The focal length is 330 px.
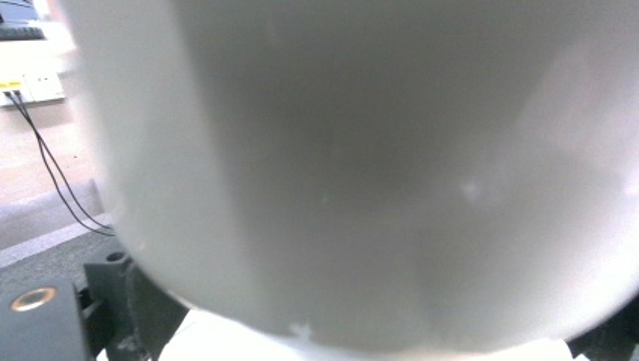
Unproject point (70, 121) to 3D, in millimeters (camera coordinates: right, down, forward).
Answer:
(-907, -218, 1179)

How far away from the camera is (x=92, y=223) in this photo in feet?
4.74

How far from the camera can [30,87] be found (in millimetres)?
1042

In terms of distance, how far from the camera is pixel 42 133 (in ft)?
3.70

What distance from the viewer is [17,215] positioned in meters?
1.19

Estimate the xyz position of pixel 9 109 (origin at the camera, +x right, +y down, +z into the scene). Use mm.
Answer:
(-983, -228, 1031)

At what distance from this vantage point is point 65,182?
1.26 meters

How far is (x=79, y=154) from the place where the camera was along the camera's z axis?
125.4cm

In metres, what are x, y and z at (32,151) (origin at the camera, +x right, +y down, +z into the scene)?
(-0.998, -0.103, 1.127)

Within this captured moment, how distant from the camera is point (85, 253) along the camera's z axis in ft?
4.40

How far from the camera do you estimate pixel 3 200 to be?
1135 millimetres

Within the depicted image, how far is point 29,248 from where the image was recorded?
127.7 cm
